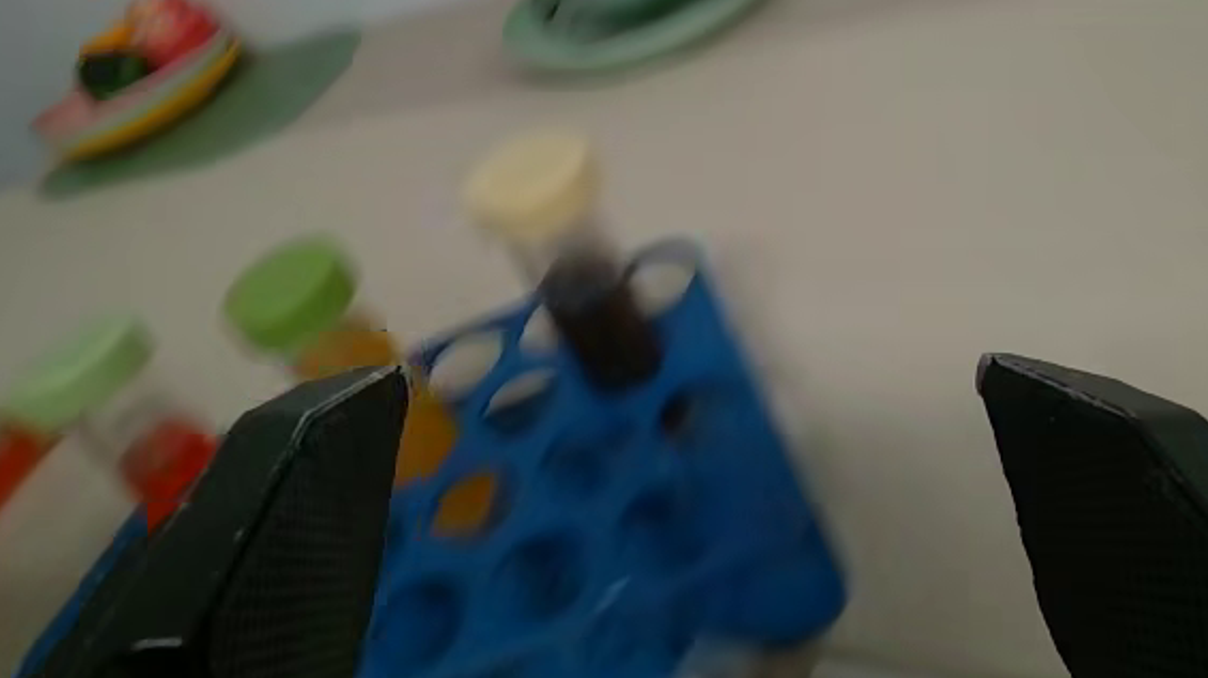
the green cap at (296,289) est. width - 3.1 cm
